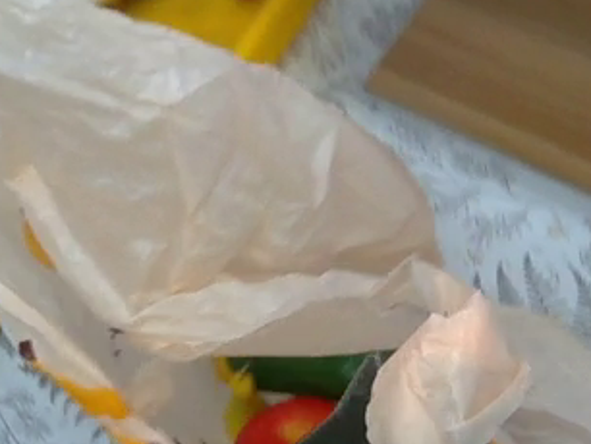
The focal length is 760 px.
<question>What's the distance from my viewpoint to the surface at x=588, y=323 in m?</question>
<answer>0.479 m</answer>
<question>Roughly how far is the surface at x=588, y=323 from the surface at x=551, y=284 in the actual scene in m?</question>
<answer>0.036 m</answer>
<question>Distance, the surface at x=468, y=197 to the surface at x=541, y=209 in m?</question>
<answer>0.053 m</answer>
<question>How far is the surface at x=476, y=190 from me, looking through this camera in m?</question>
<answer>0.539 m</answer>
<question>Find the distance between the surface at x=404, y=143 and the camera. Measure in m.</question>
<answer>0.568 m</answer>
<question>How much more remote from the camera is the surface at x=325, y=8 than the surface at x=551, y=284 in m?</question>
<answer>0.142 m</answer>
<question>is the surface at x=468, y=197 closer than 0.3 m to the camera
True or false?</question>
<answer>False</answer>
